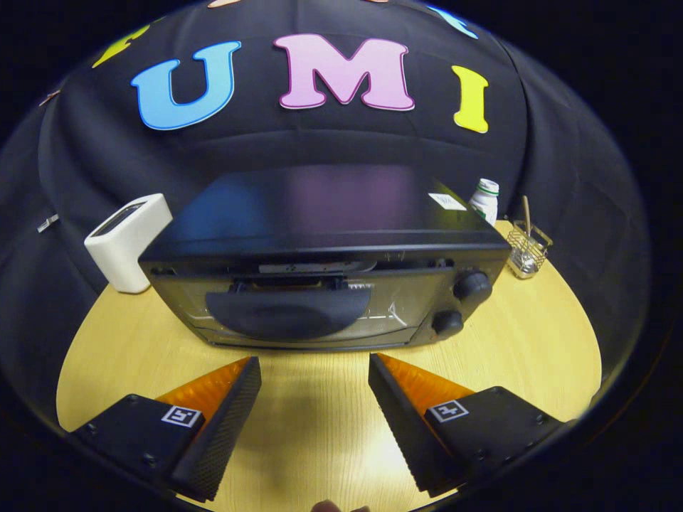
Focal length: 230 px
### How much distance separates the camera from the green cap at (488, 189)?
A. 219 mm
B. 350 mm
B

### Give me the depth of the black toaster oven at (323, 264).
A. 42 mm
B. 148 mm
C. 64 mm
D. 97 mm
B

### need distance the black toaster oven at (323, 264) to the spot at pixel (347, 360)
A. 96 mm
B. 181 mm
B

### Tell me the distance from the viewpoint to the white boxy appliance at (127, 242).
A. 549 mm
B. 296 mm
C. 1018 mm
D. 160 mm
B

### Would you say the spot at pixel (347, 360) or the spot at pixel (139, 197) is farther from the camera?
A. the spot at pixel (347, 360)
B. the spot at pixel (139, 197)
B

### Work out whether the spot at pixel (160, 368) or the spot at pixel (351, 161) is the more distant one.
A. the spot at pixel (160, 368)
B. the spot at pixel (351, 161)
B

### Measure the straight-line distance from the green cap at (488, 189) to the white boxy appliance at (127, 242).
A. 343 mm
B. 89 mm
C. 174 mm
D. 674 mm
D

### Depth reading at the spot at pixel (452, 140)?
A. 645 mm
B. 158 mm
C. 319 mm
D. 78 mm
A

